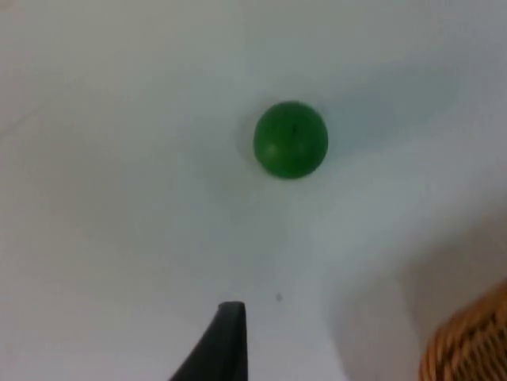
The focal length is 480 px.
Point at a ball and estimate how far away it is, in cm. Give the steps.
Location: (289, 139)
Edge pixels: (291, 101), (291, 178)
Apparent size = 178 - 101 = 77 px
Actual size: about 4.4 cm
Depth = focal length * actual size / apparent size = 480 * 4.4 / 77 = 27.4 cm
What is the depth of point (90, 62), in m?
0.30
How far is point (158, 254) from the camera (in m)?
0.29
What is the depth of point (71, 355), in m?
0.28
